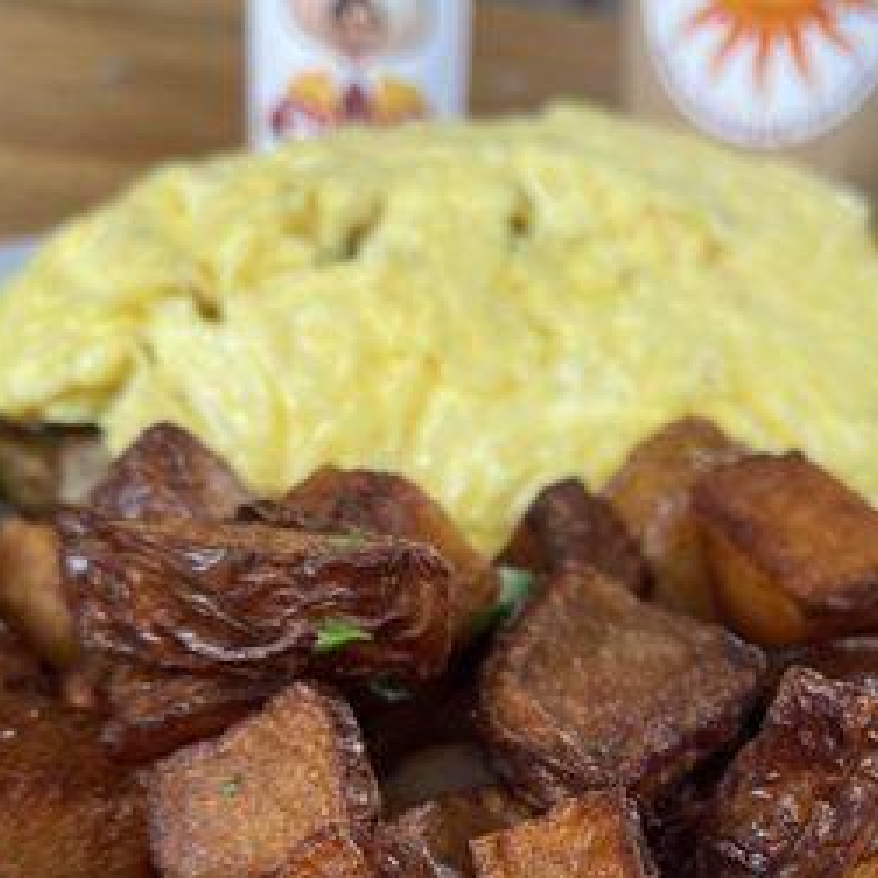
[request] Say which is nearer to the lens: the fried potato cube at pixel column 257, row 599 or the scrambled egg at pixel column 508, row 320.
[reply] the fried potato cube
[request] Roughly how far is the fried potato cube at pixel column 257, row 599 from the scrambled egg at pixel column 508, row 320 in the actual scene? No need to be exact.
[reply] ~0.10 m
